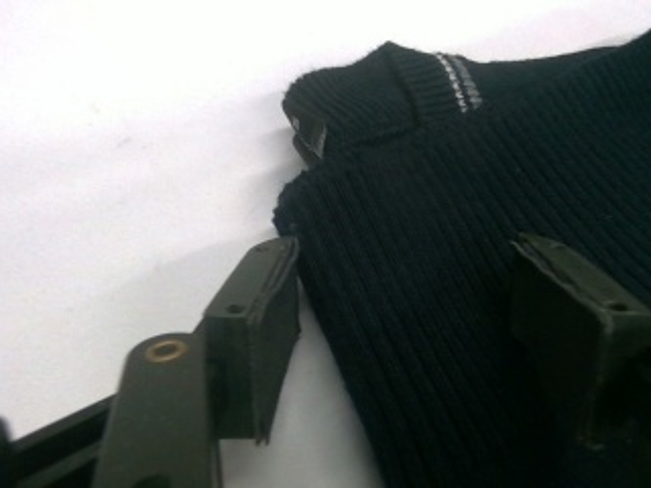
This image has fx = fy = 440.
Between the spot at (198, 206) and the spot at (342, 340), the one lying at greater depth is the spot at (198, 206).
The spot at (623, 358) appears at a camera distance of 6.1 cm.
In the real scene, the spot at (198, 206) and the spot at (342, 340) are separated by 6.0 cm, point to point.
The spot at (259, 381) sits 7.0 cm from the camera.
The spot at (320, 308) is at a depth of 9.0 cm.
